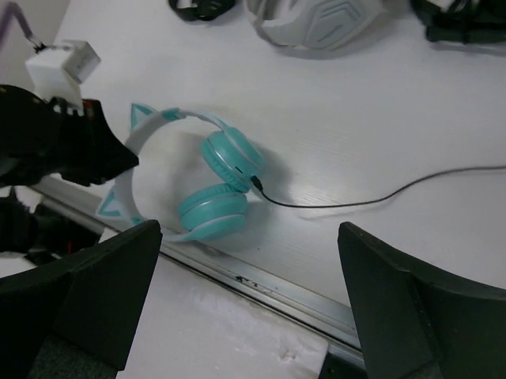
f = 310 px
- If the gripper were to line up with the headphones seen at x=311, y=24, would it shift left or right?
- From what I can see, right.
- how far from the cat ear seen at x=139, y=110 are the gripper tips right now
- The cat ear seen at x=139, y=110 is 35.5 cm away.
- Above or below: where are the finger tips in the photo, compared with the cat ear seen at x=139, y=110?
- The finger tips appear below the cat ear seen at x=139, y=110 in the photo.
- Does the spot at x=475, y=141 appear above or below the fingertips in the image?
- In the image, the spot at x=475, y=141 is above the fingertips.
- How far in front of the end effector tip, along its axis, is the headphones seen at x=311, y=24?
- Still 31.8 cm.
